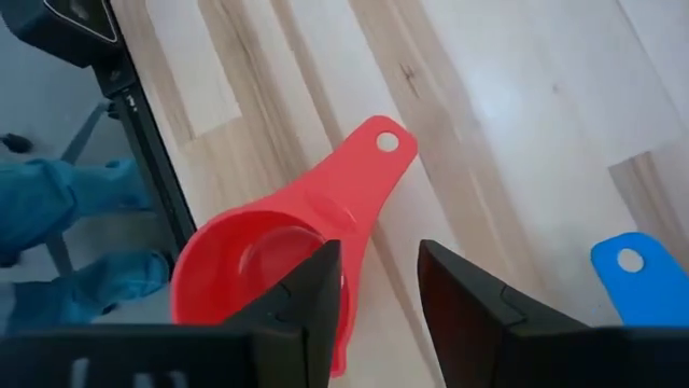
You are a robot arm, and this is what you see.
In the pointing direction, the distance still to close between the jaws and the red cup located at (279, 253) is 7.5cm.
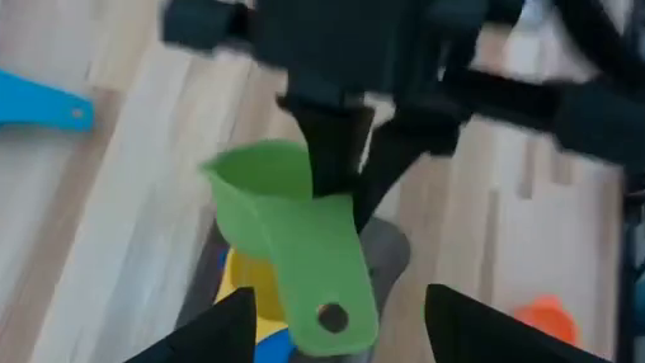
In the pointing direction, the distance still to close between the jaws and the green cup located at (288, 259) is 3.5cm.
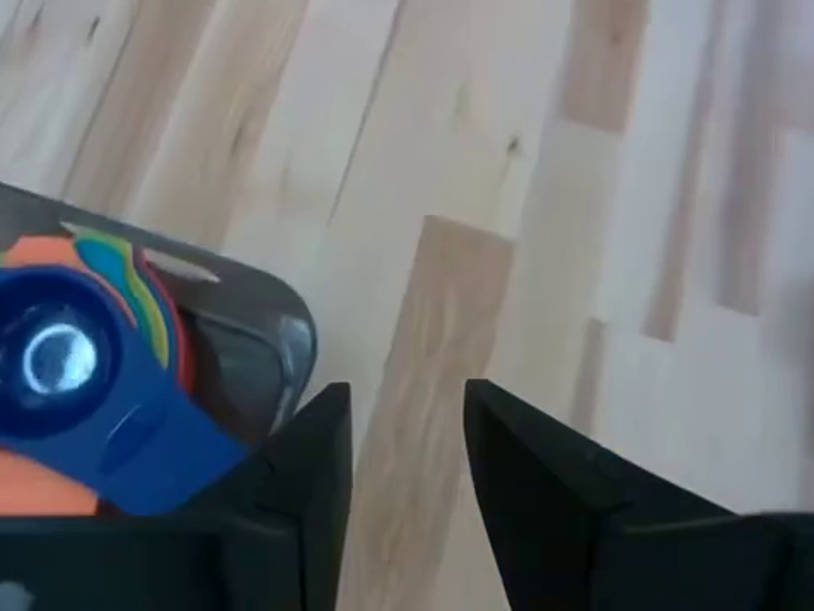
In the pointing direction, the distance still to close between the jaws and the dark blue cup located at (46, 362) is 5.9cm.
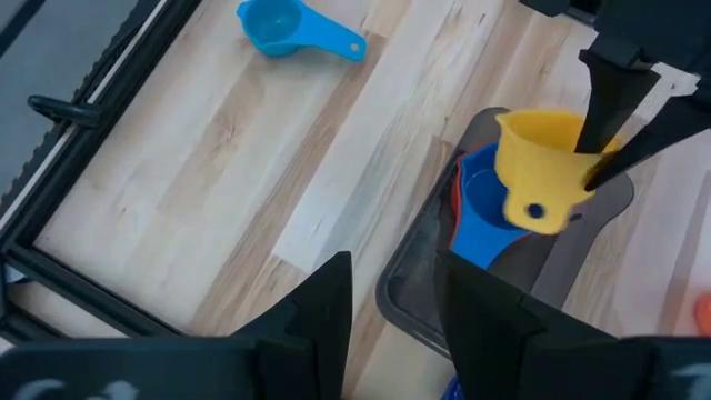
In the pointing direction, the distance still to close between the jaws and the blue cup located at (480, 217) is 17.6cm.
